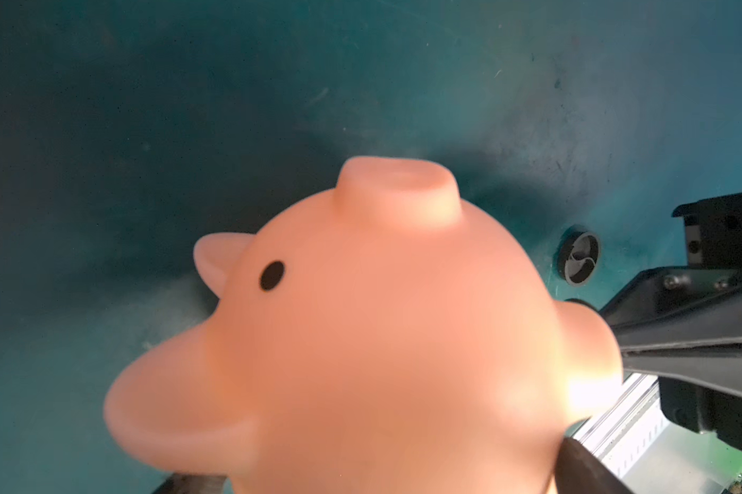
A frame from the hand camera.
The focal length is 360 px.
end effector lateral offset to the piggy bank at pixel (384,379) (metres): 0.001 left
